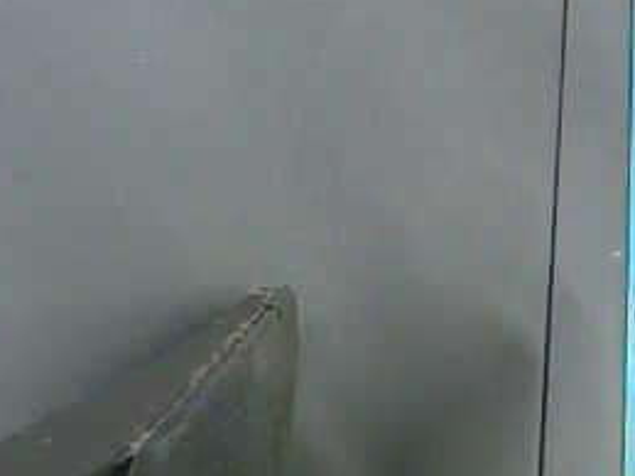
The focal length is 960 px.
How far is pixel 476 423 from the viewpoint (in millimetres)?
154

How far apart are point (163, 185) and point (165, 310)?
0.065 ft

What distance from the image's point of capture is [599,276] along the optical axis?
0.557 ft

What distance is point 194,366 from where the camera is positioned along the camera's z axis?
11.3 centimetres

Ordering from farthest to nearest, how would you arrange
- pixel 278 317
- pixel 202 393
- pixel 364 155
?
1. pixel 364 155
2. pixel 278 317
3. pixel 202 393

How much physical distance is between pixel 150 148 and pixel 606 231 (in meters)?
0.08

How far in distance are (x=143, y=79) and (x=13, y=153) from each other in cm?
2.3

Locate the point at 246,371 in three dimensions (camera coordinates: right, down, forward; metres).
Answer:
(-0.008, 0.016, 0.122)

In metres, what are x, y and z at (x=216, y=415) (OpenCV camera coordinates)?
(-0.011, 0.019, 0.109)

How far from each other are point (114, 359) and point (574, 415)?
75mm

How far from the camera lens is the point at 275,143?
160 mm

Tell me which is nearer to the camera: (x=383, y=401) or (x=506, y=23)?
(x=383, y=401)

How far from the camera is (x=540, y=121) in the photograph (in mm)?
176

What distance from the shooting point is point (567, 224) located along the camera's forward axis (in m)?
0.17

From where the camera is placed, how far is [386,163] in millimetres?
164

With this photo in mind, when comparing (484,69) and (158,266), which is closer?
(158,266)

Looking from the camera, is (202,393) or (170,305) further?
(170,305)

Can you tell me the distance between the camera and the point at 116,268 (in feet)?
0.48

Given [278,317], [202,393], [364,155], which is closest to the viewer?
[202,393]

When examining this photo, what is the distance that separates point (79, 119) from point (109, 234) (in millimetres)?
19

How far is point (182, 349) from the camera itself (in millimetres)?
120

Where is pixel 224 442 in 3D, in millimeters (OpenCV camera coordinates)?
(-10, 23, 113)
